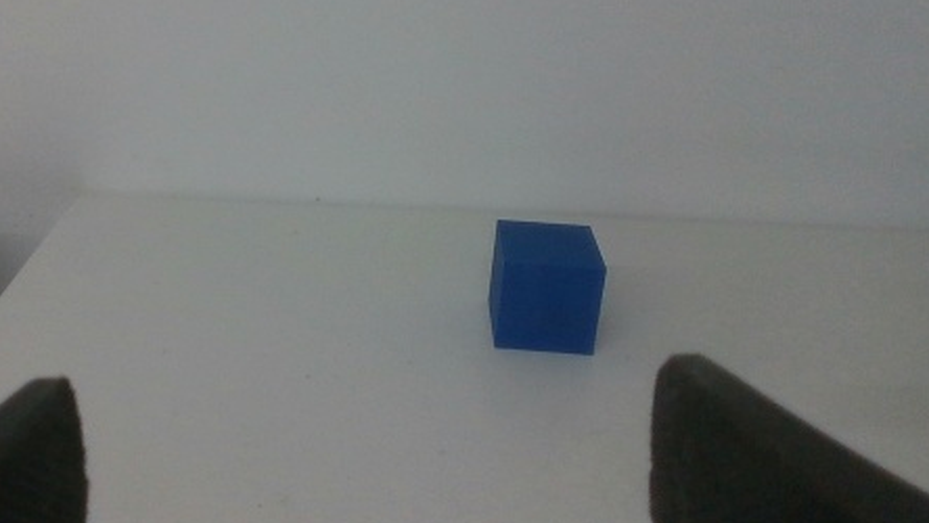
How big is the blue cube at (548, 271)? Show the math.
Real size ~ 7.0 cm
Edges: (542, 351), (552, 223)
Size in the image = sqrt((552 - 542)**2 + (351 - 223)**2) = 128 px
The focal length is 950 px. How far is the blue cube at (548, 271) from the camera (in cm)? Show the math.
Depth = focal length * real size / size in the image = 950 * 7.0 / 128 = 52.0 cm
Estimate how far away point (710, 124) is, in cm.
62.9
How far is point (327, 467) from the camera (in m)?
0.41
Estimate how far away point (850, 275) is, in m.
0.58
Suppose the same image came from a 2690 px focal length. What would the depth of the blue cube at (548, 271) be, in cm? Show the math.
Depth = focal length * real size / size in the image = 2690 * 7.0 / 128 = 147.1 cm
